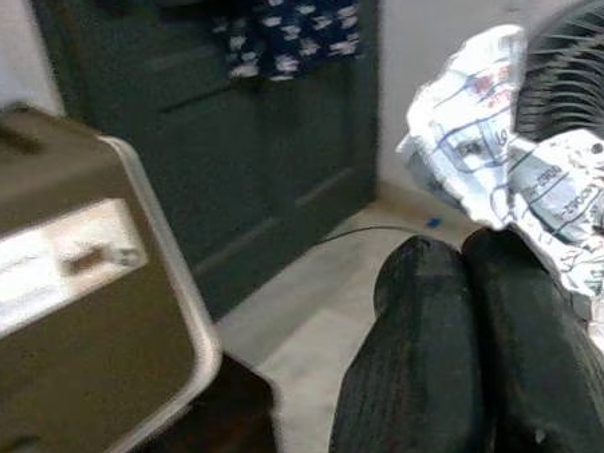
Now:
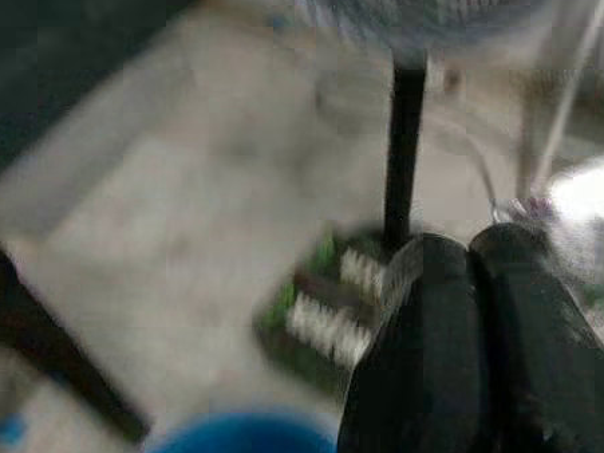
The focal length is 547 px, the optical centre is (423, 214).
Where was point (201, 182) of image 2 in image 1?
hidden
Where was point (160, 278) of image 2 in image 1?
[323, 438]
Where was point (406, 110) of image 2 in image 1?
hidden
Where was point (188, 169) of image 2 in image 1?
[354, 341]
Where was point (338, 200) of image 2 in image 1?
hidden
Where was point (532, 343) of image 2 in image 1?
on the gripper
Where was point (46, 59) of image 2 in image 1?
[263, 240]
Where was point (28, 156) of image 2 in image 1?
[231, 315]
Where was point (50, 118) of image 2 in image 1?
[252, 286]
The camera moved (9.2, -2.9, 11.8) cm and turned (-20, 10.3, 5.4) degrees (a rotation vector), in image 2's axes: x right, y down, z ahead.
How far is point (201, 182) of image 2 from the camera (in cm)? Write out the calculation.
In image 1: hidden, so can't triangulate
Depth by eye ~ 99.5 cm
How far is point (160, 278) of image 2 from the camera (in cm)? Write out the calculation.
In image 1: (323, 438)
Lens distortion: small
Corrected for the turn = (323, 438) rotated by (20, -10.3, -5.4) degrees = (241, 253)
Parallax in x = 241 - 160 = 81 px
Pixels from centre = 241 - 423 = -182 px
Depth = (focal length * move right - pixels from centre * move ahead) / parallax = (547 * 9.2 - (-182) * 11.8) / 81 = (5032.4 - (-2147.6)) / 81 = 7180 / 81 = 88.6 cm
